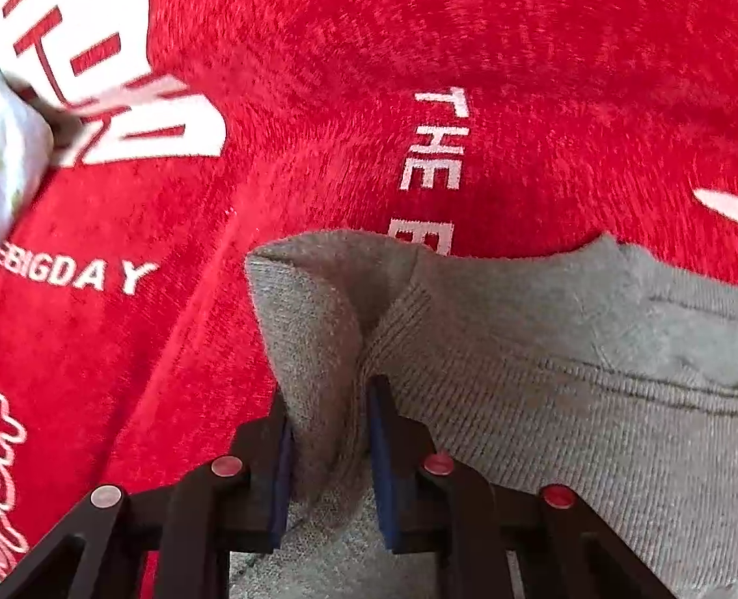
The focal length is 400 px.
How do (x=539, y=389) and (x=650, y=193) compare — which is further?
(x=650, y=193)

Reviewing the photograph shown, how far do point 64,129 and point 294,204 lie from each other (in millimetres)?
354

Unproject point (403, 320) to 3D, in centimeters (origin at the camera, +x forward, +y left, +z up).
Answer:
(15.0, -1.3, -0.8)

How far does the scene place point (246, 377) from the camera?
0.19m

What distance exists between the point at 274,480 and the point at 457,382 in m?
0.08

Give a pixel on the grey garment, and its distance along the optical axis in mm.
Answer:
(567, 404), 135 mm

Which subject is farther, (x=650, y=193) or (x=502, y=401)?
(x=650, y=193)

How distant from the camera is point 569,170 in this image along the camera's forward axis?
7.61 inches

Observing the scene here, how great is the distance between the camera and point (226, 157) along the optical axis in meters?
0.29

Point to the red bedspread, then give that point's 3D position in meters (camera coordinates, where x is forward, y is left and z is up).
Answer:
[405,8], at (0.145, -0.020, 0.129)

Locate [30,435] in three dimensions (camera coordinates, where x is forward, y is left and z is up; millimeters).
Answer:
(202, 244, -104)

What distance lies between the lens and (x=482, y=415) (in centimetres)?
13.8

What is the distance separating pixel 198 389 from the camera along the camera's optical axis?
19.4 centimetres

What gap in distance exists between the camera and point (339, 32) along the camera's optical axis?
16.4 centimetres

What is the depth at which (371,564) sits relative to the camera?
0.12 m

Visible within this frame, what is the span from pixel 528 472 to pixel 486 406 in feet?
0.10

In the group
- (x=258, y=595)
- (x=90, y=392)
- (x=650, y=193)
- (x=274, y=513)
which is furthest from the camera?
(x=90, y=392)

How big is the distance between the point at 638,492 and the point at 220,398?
190 mm

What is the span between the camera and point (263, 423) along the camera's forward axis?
97mm
